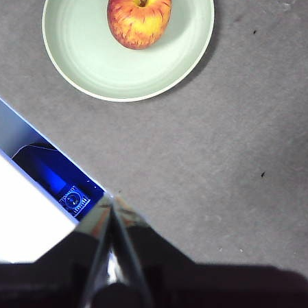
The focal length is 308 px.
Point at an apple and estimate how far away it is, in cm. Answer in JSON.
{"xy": [138, 12], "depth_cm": 31.1}
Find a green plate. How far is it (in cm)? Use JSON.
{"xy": [87, 49], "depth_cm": 38.9}
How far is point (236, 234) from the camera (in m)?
0.342
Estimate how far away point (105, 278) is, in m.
0.116
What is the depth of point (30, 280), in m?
0.054
